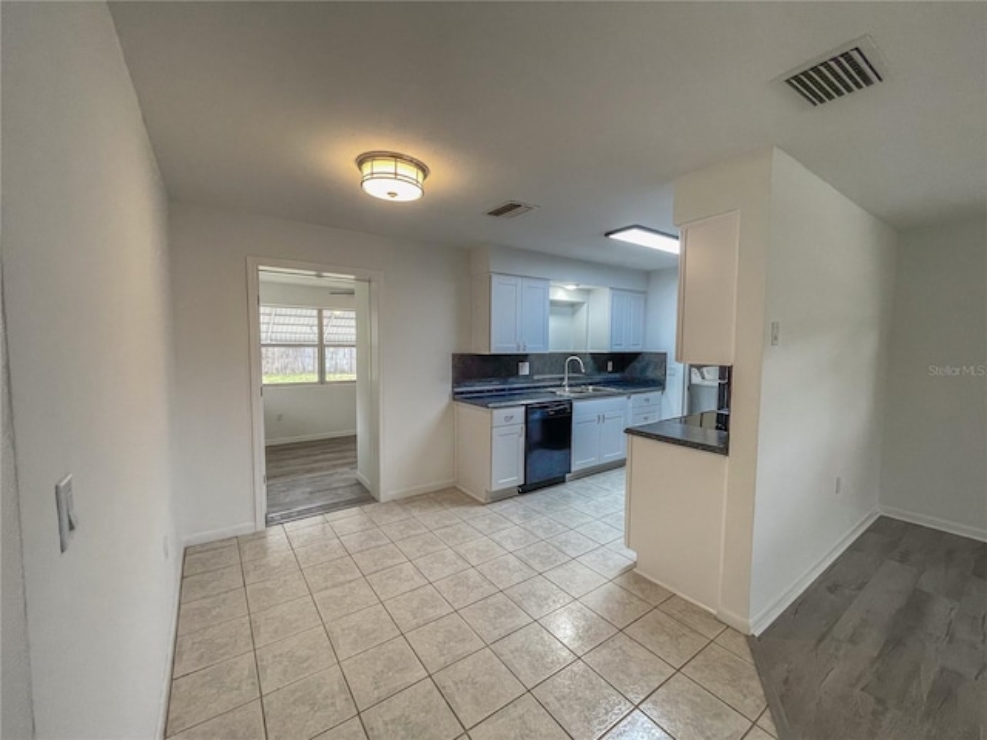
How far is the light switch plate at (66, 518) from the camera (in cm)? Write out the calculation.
Endpoints: (61, 479), (67, 550)
Real size ≈ 14.2 cm
Size in pixels = √((67 − 61)² + (550 − 479)²) = 71 px
Focal length ≈ 410 px
Depth = focal length × real size ÷ size in pixels = 410 × 14.2 ÷ 71 = 82.0 cm
